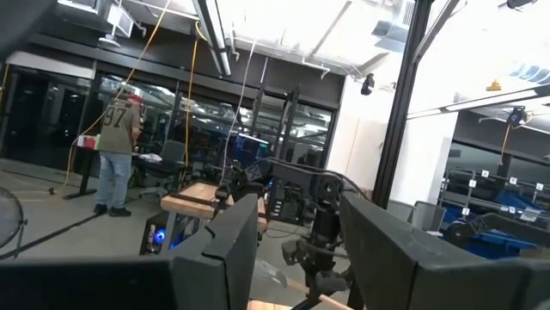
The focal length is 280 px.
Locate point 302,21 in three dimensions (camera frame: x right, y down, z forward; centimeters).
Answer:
(36.2, -196.3, 400.5)

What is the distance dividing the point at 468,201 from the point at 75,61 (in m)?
7.605

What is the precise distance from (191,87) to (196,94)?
156 millimetres

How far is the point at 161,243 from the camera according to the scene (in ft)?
8.499

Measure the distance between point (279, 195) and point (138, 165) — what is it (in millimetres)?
3465

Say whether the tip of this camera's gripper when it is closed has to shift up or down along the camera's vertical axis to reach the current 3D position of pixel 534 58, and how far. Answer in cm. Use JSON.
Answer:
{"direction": "up", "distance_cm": 107.1}

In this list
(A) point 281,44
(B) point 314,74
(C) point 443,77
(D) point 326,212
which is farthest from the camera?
(B) point 314,74

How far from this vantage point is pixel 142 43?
5.200 metres

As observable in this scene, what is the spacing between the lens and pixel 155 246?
8.543 feet

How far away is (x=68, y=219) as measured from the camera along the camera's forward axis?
11.087 feet

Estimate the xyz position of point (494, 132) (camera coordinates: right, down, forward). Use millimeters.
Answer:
(3987, -476, 5050)

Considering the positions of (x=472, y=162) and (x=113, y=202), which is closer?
(x=113, y=202)

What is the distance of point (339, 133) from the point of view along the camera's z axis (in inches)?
211.53

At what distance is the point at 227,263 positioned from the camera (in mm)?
60

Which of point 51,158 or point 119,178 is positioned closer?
point 119,178

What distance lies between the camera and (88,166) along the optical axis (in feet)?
15.436

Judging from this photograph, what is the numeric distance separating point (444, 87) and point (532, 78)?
2.920 ft

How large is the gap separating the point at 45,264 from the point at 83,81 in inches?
247.10

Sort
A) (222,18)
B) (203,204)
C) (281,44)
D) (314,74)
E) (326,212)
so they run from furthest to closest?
1. (314,74)
2. (281,44)
3. (222,18)
4. (203,204)
5. (326,212)

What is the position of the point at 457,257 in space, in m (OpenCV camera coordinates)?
(0.039, 0.022, 0.060)

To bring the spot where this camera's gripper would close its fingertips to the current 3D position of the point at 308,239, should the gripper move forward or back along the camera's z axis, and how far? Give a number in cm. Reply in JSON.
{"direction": "forward", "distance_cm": 48.7}

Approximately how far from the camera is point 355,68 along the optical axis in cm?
516.0

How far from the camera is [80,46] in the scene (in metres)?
5.092

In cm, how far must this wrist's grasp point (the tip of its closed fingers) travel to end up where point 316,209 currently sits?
51.1

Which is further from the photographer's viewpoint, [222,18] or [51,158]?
[51,158]

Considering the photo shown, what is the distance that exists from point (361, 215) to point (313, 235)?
1.752 ft

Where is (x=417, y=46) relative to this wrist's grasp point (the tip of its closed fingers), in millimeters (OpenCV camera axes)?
(368, -321, 635)
